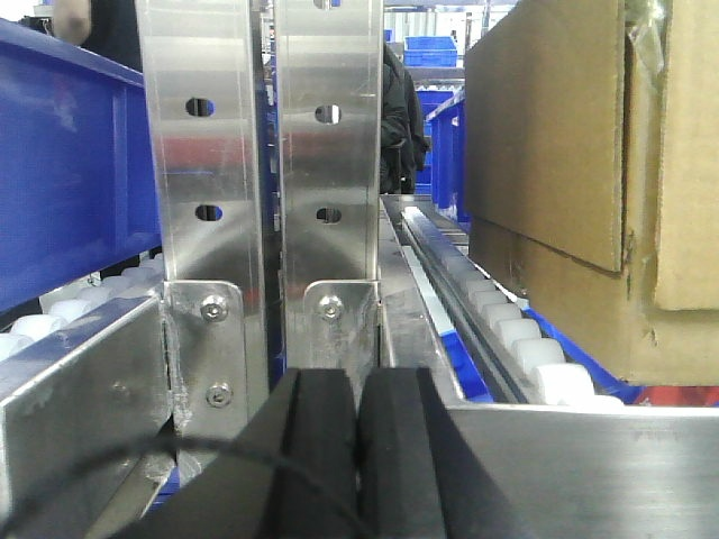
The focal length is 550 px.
Of the two, the surface at x=233, y=288 and the surface at x=39, y=219, which is closest to the camera? Answer: The surface at x=233, y=288
Of the two, the surface at x=187, y=496 and the surface at x=290, y=259, which is closest to the camera? Answer: The surface at x=187, y=496
Of the two, the surface at x=30, y=327 and the surface at x=255, y=167, which is closest to the camera? Answer: The surface at x=255, y=167
